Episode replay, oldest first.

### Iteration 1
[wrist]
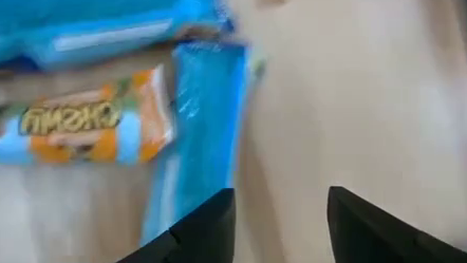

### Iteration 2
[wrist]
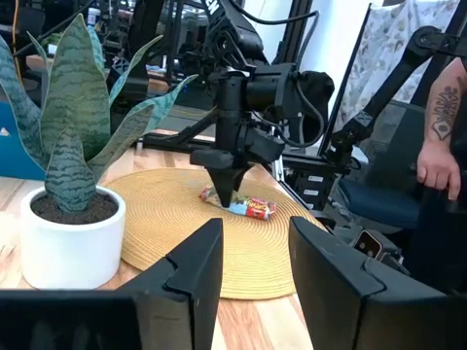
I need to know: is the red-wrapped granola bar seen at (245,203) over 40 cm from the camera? Yep
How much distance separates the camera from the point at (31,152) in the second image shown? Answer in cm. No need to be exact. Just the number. 27
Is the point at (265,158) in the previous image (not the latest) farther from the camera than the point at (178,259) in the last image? Yep
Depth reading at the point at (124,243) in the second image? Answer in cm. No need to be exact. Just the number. 38
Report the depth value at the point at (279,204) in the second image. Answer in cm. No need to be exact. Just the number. 60
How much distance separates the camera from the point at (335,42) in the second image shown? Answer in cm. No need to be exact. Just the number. 362
